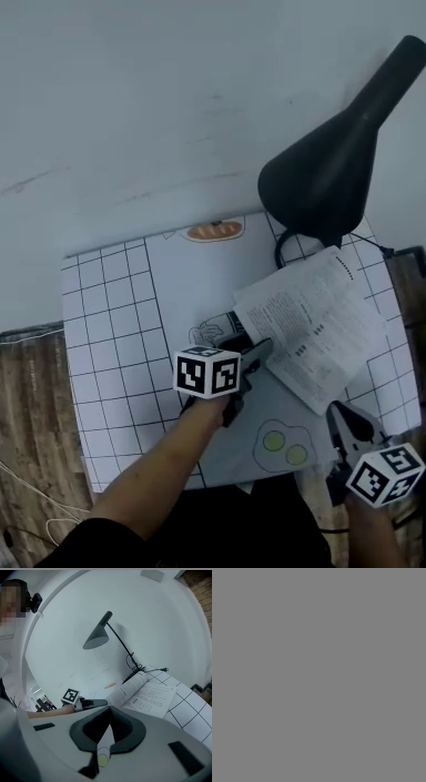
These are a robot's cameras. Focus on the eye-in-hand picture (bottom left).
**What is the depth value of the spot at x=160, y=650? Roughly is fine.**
about 400 mm

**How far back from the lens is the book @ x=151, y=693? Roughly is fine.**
about 225 mm

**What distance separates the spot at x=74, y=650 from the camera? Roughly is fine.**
about 546 mm

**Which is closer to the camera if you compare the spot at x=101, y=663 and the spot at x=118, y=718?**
the spot at x=118, y=718

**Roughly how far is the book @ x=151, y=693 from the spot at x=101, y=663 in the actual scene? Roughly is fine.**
about 442 mm

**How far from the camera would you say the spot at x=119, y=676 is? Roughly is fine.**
about 552 mm

